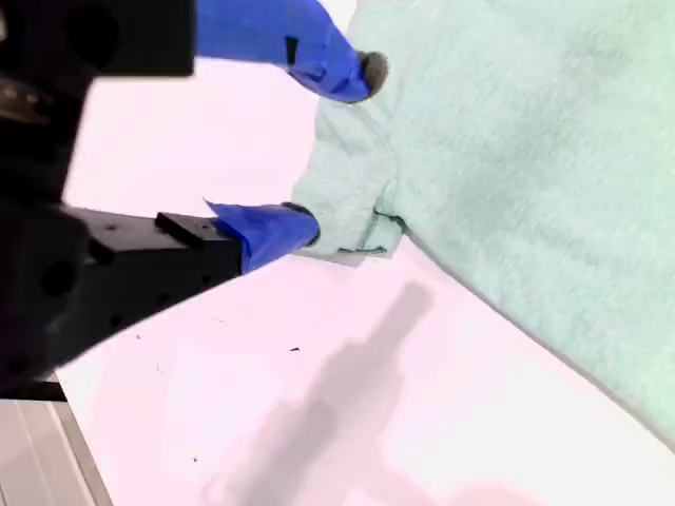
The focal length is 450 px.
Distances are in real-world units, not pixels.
Between point (579, 460) and point (411, 432), how far is it?
=> My estimate is 5.8 cm.
Can you tell if point (579, 460) is more than 20 cm away from the camera?
=> No.
Give me the depth of point (411, 432).
=> 17.7 cm from the camera.
What's the camera depth reading for point (431, 401)?
=> Approximately 17.6 cm.
So how far away from us is point (445, 391) in this picture?
=> Approximately 17.4 cm.
